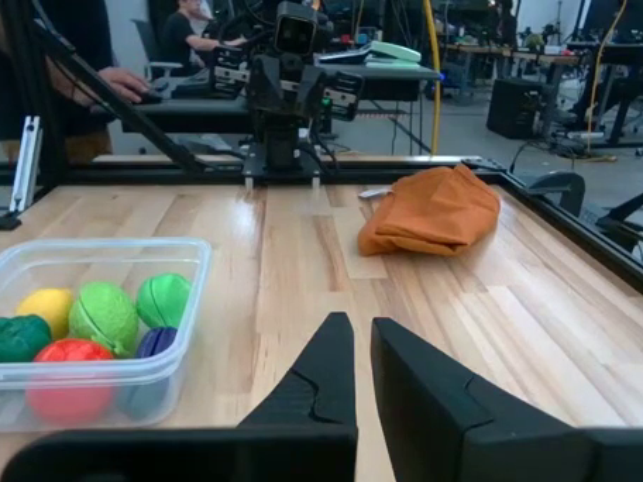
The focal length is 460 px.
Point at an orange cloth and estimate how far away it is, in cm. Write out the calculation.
Pixel: (436, 213)
Edge pixels: (379, 209), (498, 211)
Size in the image = √((498 - 379)² + (211 - 209)²) = 119 px
Actual size ≈ 15.9 cm
Distance from the camera = focal length · actual size / size in the image = 460 · 15.9 / 119 = 61.5 cm
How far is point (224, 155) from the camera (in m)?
0.851
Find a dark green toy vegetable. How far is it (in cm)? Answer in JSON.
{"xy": [7, 340], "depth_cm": 29.9}
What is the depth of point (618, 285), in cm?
48.1
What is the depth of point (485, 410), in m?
0.063
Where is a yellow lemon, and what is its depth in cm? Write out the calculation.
Pixel: (48, 302)
Edge pixels: (31, 294), (68, 319)
Size in the image = √((68 - 31)² + (319 - 294)²) = 45 px
Actual size ≈ 3.6 cm
Distance from the camera = focal length · actual size / size in the image = 460 · 3.6 / 45 = 36.8 cm
